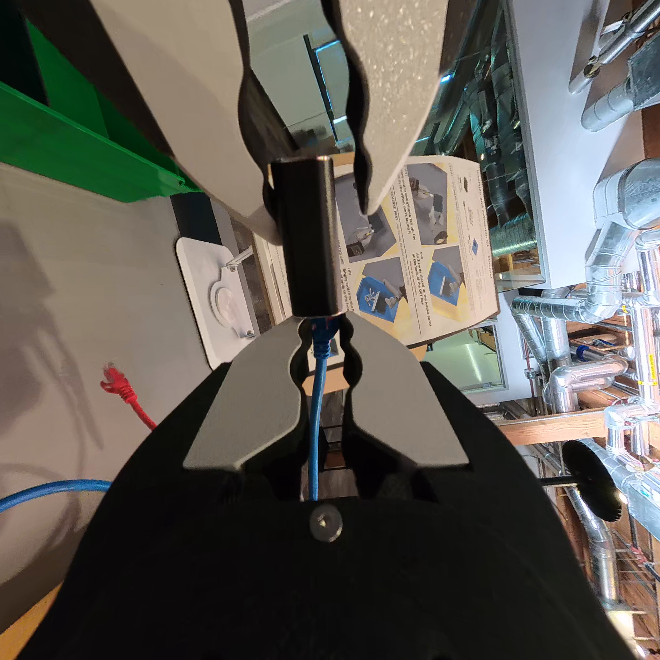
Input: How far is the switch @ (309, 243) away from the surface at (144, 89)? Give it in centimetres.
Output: 5.7 cm
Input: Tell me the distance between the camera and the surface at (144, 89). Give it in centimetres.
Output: 6.6 cm
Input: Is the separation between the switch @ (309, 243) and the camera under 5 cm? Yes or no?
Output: No
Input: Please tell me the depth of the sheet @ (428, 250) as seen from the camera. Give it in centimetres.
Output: 44.0 cm
